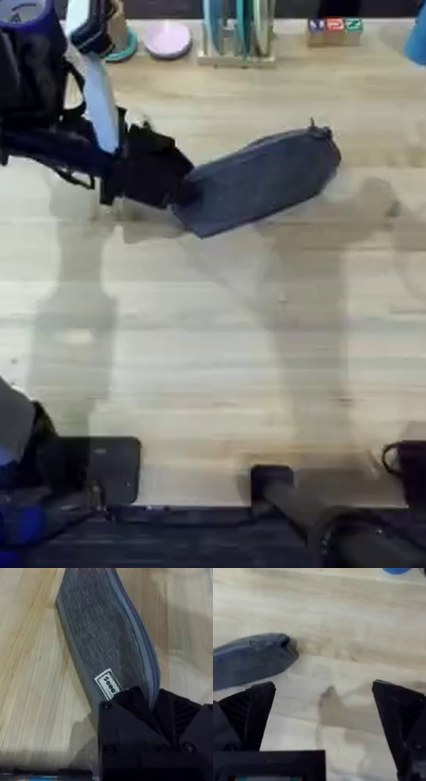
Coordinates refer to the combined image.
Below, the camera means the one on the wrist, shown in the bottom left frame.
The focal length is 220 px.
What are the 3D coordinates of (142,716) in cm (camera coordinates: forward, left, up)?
(13.0, -2.1, -2.5)

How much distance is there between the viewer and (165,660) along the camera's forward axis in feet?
1.007

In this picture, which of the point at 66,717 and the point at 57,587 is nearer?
the point at 66,717

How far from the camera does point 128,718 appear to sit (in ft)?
0.420

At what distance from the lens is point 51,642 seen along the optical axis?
27.2 cm

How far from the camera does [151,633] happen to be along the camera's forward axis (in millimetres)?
322

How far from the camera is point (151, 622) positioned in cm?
33.2

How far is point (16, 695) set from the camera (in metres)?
0.233

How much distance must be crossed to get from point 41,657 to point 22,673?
0.031m

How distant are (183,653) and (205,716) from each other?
209 mm

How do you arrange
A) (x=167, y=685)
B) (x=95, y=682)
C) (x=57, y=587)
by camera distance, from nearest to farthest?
1. (x=95, y=682)
2. (x=167, y=685)
3. (x=57, y=587)

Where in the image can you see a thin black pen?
(19, 771)

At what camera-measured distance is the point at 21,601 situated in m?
0.287

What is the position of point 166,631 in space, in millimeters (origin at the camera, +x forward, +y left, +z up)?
(331, -89, 65)

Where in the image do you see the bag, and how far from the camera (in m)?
(104, 639), 0.214 m

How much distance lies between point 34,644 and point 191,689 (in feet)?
0.703

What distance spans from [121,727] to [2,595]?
0.846 ft

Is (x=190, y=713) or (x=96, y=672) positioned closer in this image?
(x=190, y=713)

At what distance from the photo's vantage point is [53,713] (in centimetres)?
23.5
